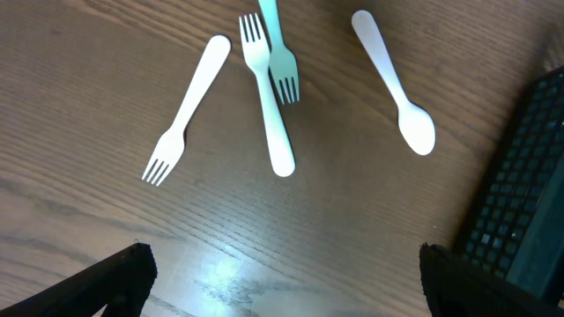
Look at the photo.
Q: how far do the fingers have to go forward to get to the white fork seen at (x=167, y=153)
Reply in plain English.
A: Only counting the approach direction, the white fork seen at (x=167, y=153) is forward of the fingertip plane by 186 millimeters.
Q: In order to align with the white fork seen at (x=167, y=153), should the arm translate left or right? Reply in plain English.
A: From the hand's current position, the white fork seen at (x=167, y=153) is to the left.
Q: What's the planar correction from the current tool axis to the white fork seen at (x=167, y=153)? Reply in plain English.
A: The alignment correction needed for the white fork seen at (x=167, y=153) in gripper coordinates is 115 millimeters left and 48 millimeters down.
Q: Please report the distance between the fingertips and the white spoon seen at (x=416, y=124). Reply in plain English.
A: The distance separating the white spoon seen at (x=416, y=124) from the fingertips is 243 millimeters.
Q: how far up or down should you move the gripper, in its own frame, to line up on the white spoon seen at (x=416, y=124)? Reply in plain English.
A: The up/down move of the end effector in its own frame that lines it up with the white spoon seen at (x=416, y=124) is 23 millimeters down.
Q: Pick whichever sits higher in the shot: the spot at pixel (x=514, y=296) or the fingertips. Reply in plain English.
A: The fingertips are higher in the shot.
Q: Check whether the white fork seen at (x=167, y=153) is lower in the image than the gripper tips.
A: No.
